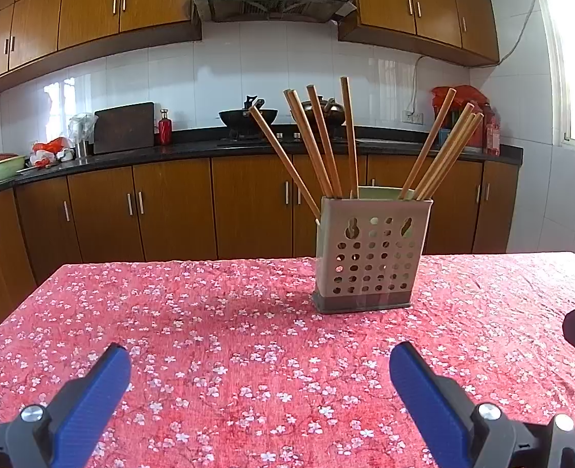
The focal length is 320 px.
### how far is it the red floral tablecloth near column 242, row 365 to the black counter near column 181, row 150
Give it in m.
1.32 meters

### how far is it the beige perforated utensil holder near column 371, row 253 to the spot at column 151, row 316
Give it in m.
0.27 meters

### how far is it the spot at column 120, row 42 to the spot at column 380, row 175
Give it in m.
1.64 meters

### how far is it the spot at column 9, row 161 to the spot at column 61, row 116
Give it in m.
0.48 meters

### how far is it the spot at column 315, row 341 to the spot at column 334, row 16
Give it in m.
1.99 meters

### Find the depth of the red floral tablecloth near column 242, row 365. Give it in m.
0.28 meters

### Are the camera and the spot at column 120, row 42 separated by more than 2.3 meters? Write 1 for yes and 0 for no.
0

### The beige perforated utensil holder near column 371, row 253 closer than 0.64 meters to the lens? Write 1 for yes and 0 for no.
1

